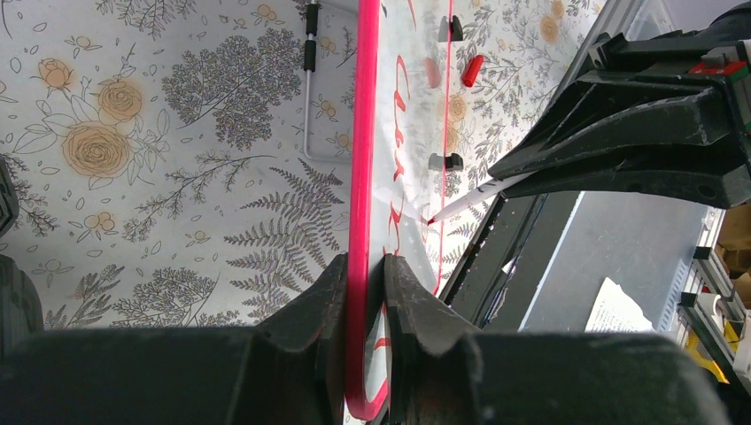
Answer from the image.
How much distance separates the camera from the red marker near 476,64?
In camera coordinates, the red marker near 476,64 has a depth of 45.2 cm.
What's the sideways correction so the jaws line up with the red marker near 476,64?
I need to move sideways to line up with the red marker near 476,64, and the move is 11.9 cm to the right.
